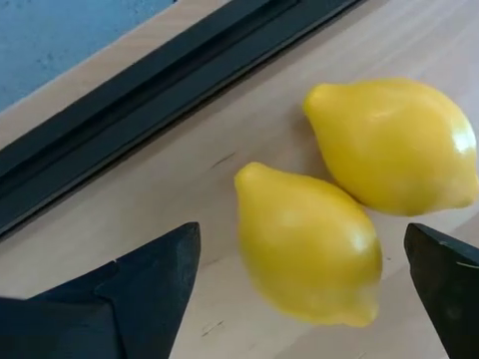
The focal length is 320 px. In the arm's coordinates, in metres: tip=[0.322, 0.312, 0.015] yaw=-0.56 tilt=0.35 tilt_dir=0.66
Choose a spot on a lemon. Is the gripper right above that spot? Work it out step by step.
Lemon: at (309, 244)
Where the gripper would land: (295, 239)
Error right in the image ≈ 0.002 m
Error up in the image ≈ 0.001 m
Image right, in the arm's axes = (cos(yaw), sin(yaw)) = (cos(-0.56), sin(-0.56)) = (0.847, -0.531)
Image up, in the arm's axes = (-sin(yaw), cos(yaw)) = (0.531, 0.847)
Move = error right × image right + error up × image up = 0.002 × (0.847, -0.531) + 0.001 × (0.531, 0.847) = (0.002, 0.000) m
Target = tip + move = (0.322, 0.312) + (0.002, 0.000) = (0.324, 0.312) m
Distance to move = √(0.002² + 0.000²) = 0.002 m
Lined up (within 0.02 m)? 0.002 < 0.02, so yes
